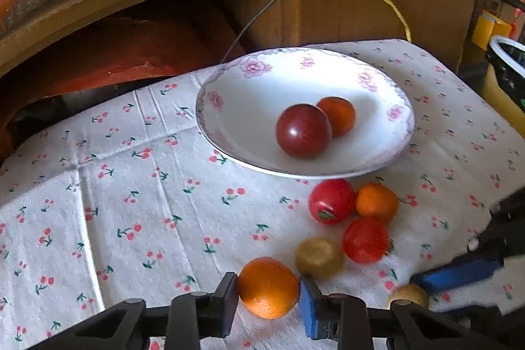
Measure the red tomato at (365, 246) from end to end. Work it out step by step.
Real size ≈ 2.8 cm
Opposite edges: (365, 217), (365, 263)
Apparent size = 263 − 217 = 46 px
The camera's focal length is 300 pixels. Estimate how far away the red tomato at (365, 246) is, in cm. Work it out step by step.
Distance from the camera = focal length × real size ÷ apparent size = 300 × 2.8 ÷ 46 = 18.3 cm
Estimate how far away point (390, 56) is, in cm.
32.3
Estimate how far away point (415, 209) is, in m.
0.204
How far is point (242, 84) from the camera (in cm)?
27.0
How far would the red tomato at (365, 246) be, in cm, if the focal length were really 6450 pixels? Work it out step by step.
Distance from the camera = focal length × real size ÷ apparent size = 6450 × 2.8 ÷ 46 = 392.6 cm
